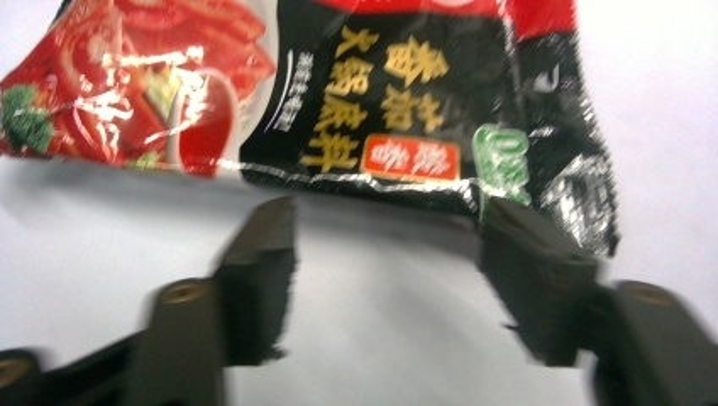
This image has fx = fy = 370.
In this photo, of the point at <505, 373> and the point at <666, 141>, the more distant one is the point at <666, 141>.
